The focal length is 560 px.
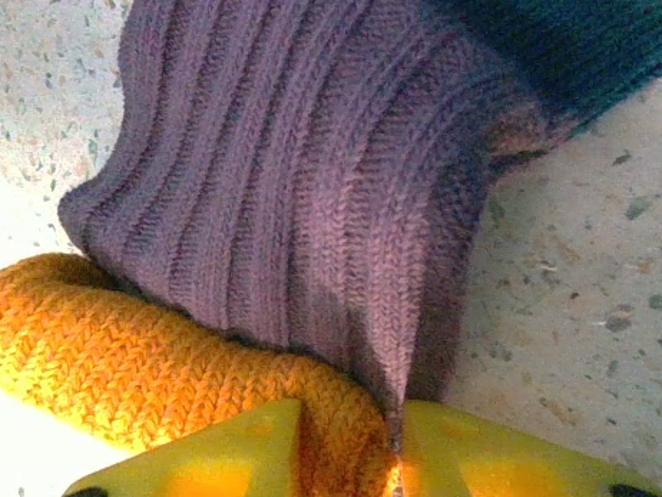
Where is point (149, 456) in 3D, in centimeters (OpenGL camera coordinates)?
(-2.3, -2.7, -7.4)

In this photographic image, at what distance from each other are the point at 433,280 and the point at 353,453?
0.098 feet

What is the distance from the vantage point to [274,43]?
0.08 metres

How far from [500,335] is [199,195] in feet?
0.18

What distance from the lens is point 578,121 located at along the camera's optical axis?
0.241 ft

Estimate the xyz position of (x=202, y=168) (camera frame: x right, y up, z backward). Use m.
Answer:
(-0.021, 0.013, -0.092)

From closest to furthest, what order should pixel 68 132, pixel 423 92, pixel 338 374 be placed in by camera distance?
pixel 423 92
pixel 338 374
pixel 68 132

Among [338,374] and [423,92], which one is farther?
[338,374]

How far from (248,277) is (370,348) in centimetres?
2.2

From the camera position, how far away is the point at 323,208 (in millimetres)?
79

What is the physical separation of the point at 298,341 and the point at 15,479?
0.14 metres

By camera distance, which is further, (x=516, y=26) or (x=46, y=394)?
(x=46, y=394)

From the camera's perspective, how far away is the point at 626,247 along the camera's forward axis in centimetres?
7.8

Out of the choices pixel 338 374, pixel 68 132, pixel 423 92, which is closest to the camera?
pixel 423 92

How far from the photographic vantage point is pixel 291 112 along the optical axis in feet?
0.26

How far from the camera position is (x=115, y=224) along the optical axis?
0.10m

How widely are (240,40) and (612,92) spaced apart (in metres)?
0.05

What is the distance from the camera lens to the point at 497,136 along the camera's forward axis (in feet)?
0.22

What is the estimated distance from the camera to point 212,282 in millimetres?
93

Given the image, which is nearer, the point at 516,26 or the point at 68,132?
the point at 516,26

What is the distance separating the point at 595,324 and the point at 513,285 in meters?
0.01

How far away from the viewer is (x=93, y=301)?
9.9 centimetres

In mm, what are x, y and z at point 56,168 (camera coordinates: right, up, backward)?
(-67, 20, -138)
